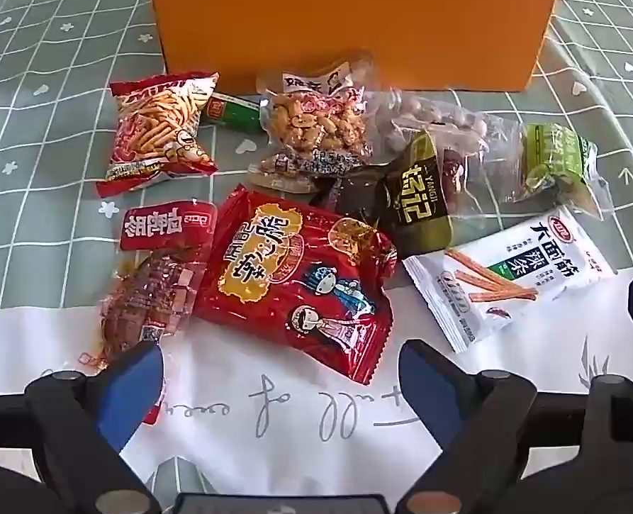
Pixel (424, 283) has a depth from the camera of 29.7 centimeters.
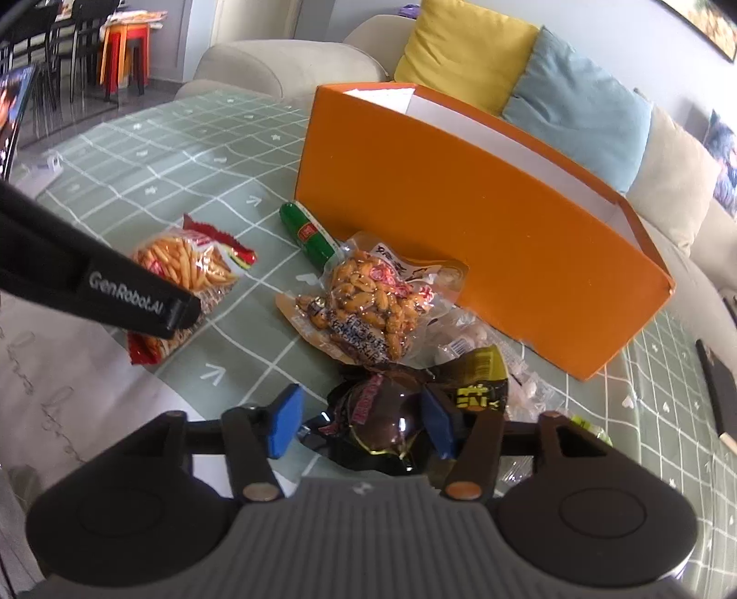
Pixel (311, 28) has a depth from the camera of 200.6 centimeters.
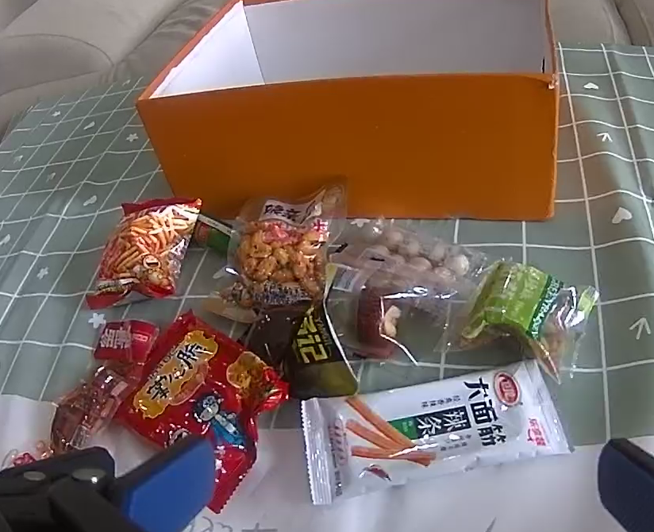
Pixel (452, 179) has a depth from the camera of 39.5 centimeters.
